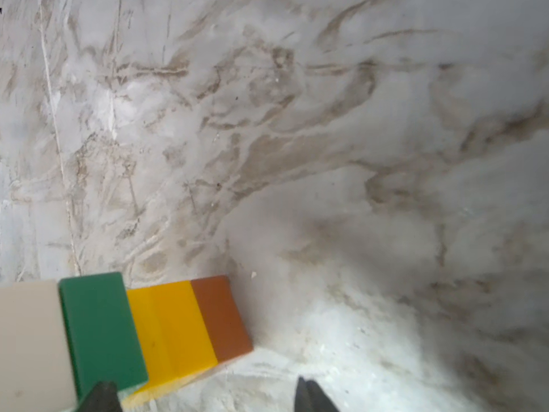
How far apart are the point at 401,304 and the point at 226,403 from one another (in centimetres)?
9.1

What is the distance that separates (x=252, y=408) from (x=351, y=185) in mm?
93

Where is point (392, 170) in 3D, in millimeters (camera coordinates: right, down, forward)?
(34, -10, 123)

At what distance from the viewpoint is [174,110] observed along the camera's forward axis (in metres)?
0.192

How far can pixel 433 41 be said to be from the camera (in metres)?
0.115

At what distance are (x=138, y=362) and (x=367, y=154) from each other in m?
0.091

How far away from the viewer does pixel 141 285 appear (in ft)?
0.694

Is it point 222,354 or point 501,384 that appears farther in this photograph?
point 222,354

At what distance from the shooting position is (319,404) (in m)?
0.088

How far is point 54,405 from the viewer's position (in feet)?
0.277

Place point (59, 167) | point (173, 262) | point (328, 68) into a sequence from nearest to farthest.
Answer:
point (328, 68)
point (173, 262)
point (59, 167)

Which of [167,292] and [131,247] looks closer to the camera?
[167,292]

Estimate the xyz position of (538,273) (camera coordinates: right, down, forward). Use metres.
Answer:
(0.060, 0.014, 0.103)

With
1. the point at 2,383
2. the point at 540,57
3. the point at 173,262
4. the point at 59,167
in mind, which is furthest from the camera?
the point at 59,167

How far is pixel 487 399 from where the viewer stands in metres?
0.109

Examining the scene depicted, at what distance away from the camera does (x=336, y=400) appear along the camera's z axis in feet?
0.444

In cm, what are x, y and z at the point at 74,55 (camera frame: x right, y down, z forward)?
(-16.2, -11.3, 27.9)

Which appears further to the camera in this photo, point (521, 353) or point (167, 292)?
point (167, 292)

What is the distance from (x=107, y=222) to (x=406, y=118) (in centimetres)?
19.4

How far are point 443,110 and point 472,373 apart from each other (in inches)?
2.55

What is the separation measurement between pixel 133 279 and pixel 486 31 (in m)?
0.195

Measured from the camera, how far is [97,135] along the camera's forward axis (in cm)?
24.9

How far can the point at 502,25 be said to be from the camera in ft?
0.346
